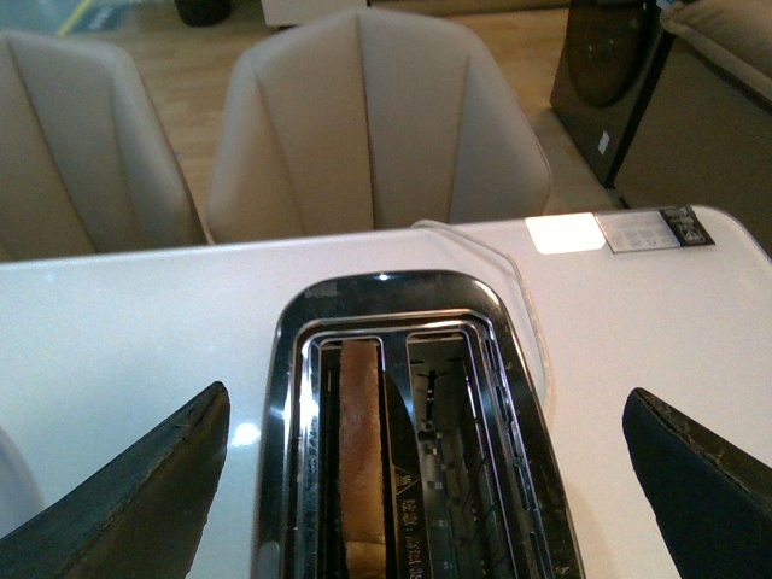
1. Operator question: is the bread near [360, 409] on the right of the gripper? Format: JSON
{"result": false}
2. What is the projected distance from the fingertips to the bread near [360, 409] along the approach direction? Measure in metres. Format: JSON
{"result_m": 0.097}
